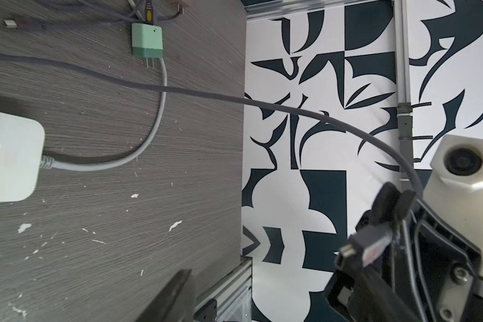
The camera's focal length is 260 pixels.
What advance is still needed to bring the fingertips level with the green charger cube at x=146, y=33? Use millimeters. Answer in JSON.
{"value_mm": 351}
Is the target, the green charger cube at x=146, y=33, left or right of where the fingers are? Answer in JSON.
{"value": "left"}
